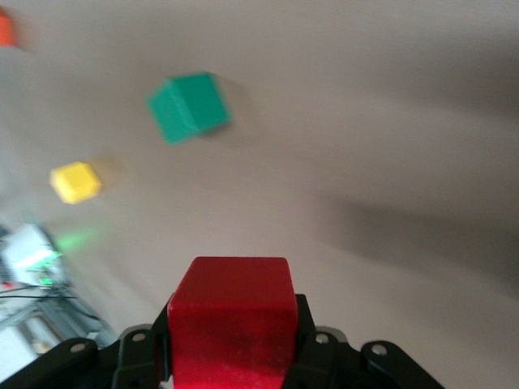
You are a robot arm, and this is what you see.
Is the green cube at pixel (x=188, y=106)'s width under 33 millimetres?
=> no
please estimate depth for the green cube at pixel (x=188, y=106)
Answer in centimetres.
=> The depth is 27.9 centimetres.
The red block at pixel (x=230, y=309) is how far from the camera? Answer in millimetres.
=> The camera is 125 millimetres from the red block at pixel (x=230, y=309).
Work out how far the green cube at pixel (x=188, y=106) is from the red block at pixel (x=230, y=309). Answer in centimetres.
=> Somewhere around 20.5 centimetres.
